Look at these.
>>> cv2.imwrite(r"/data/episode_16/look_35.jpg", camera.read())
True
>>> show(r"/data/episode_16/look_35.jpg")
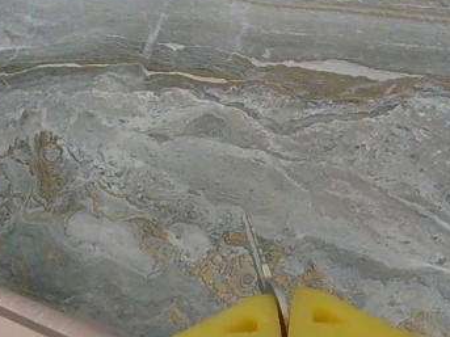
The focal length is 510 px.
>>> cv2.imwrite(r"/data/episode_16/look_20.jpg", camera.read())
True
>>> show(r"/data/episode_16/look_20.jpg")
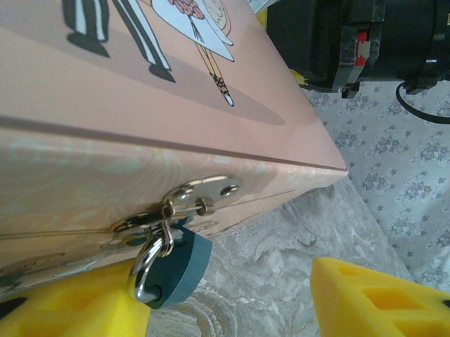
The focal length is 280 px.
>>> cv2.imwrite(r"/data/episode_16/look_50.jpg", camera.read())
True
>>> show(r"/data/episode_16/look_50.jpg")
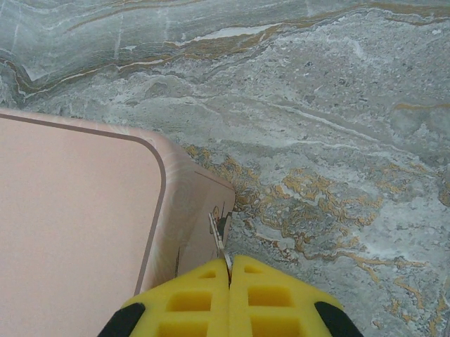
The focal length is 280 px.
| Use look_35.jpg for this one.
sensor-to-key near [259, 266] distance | 18.3 cm |
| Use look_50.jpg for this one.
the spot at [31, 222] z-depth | 9.0 cm |
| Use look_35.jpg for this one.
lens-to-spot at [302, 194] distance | 19.4 cm |
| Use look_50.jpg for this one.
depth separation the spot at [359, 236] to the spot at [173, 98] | 4.3 cm |
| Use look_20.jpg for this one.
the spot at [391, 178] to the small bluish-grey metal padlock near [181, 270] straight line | 65.6 cm |
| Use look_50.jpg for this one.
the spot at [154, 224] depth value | 7.9 cm |
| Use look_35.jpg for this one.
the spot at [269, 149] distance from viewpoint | 20.3 cm |
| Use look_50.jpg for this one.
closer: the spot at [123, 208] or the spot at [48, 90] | the spot at [123, 208] |
